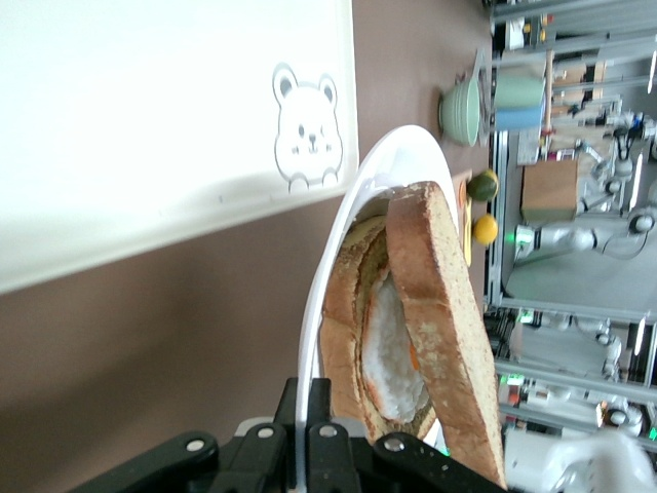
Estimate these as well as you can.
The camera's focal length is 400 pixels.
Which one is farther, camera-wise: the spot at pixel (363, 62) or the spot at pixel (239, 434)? the spot at pixel (363, 62)
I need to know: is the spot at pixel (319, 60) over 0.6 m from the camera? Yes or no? no
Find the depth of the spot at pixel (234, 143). 0.269 m
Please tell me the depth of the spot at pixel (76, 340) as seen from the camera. 0.188 m
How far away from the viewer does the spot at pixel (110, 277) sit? 0.201 m
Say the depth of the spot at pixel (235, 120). 0.268 m
